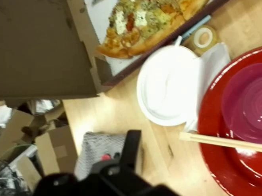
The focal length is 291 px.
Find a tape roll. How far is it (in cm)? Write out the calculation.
Location: (203, 38)
Edges: (189, 48), (215, 30)
Size in pixels = √((215 − 189)² + (48 − 30)²) = 32 px
Real size ≈ 5.9 cm
Distance from the camera = focal length × real size / size in pixels = 291 × 5.9 / 32 = 53.7 cm
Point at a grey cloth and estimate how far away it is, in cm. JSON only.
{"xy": [98, 150], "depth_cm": 62.1}
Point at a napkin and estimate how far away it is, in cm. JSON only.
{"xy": [212, 64], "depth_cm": 50.6}
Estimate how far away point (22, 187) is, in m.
2.289
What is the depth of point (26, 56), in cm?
54.3
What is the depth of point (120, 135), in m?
0.611
